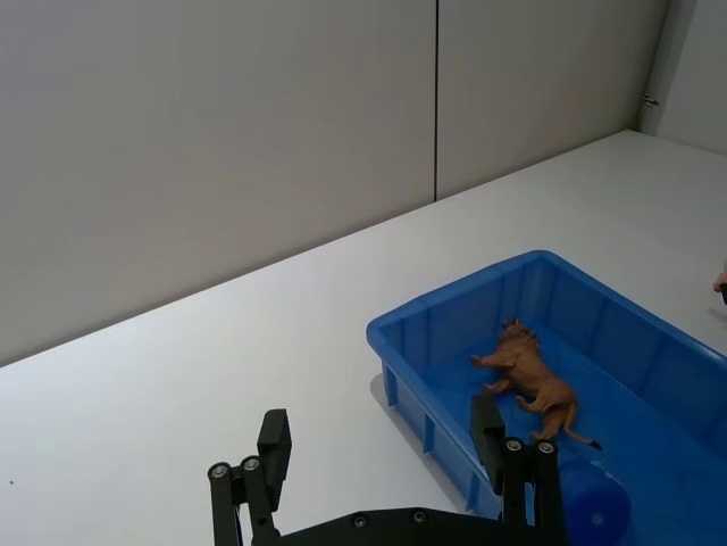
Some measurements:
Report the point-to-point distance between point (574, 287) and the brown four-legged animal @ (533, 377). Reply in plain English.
~8.2 cm
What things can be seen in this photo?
There is a blue bin holding a toy lion and a round blue object, on a white table against a pale wall, with black gripper fingers in front and part of something at the right edge.
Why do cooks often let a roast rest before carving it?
Resting helps the meat hold on to its juices when it is cut.
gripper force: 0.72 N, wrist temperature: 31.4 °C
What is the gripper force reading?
The gripper force reads 0.72 N.
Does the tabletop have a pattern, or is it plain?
The tabletop is plain white with no real pattern.
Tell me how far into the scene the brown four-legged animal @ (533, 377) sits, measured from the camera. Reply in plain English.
Roughly 32.8 cm.
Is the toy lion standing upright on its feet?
No, it's lying on its side.
